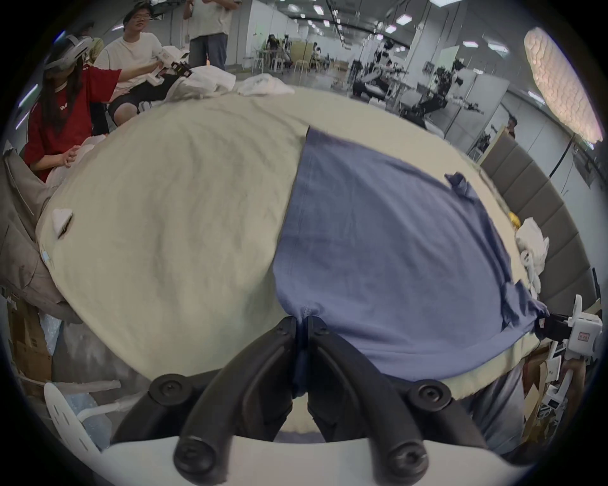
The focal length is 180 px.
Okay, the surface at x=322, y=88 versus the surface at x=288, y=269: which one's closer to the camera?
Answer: The surface at x=288, y=269.
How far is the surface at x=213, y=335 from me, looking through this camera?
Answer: 15.0 cm.
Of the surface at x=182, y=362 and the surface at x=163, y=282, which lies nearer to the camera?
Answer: The surface at x=182, y=362.
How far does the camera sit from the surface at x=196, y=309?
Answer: 15.9 cm.
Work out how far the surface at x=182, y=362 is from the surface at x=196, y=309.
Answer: 6.0 cm.
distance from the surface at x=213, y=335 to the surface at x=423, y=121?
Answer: 287.4 cm.
